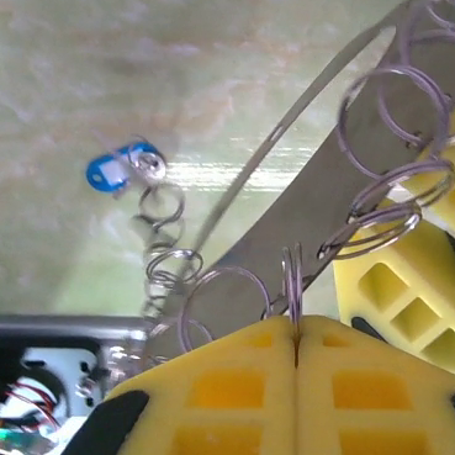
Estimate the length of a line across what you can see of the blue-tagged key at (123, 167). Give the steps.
Physical size ≈ 2.0 cm
Endpoints: (116, 151), (130, 180)
Apparent size = √((130 − 116)² + (180 − 151)²) = 32 px
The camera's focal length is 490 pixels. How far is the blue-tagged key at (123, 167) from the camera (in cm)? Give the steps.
Distance = focal length × physical size / apparent size = 490 × 2.0 / 32 = 30.6 cm
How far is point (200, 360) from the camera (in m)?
0.073
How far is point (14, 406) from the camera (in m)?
0.370
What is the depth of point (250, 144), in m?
0.299
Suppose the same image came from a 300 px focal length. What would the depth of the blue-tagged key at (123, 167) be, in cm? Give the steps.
Distance = focal length × physical size / apparent size = 300 × 2.0 / 32 = 18.8 cm
